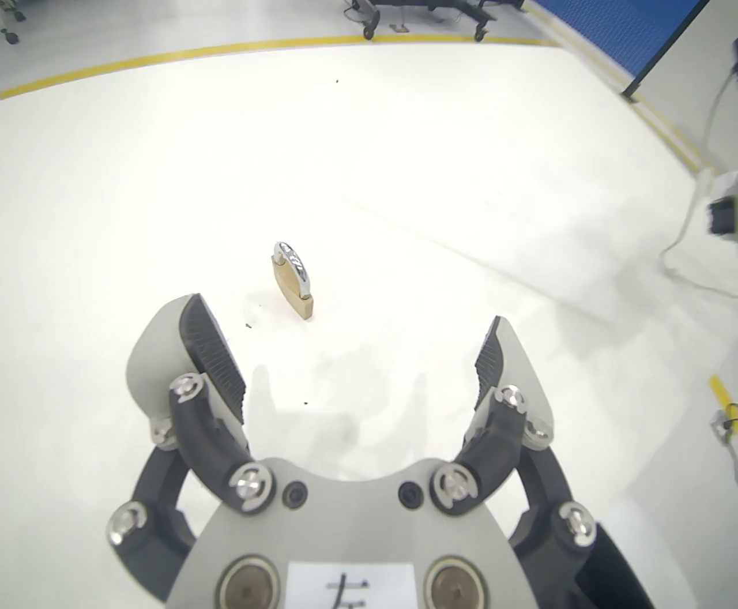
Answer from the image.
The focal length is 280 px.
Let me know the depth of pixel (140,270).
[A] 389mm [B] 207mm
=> [B] 207mm
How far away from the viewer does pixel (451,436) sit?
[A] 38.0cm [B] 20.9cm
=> [B] 20.9cm
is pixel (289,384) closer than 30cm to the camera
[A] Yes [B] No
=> [A] Yes
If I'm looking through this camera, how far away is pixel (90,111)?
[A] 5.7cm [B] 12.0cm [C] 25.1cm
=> [C] 25.1cm
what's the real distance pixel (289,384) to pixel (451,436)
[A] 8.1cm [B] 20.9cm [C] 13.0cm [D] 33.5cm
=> [C] 13.0cm
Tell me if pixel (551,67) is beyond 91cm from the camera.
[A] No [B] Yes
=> [A] No
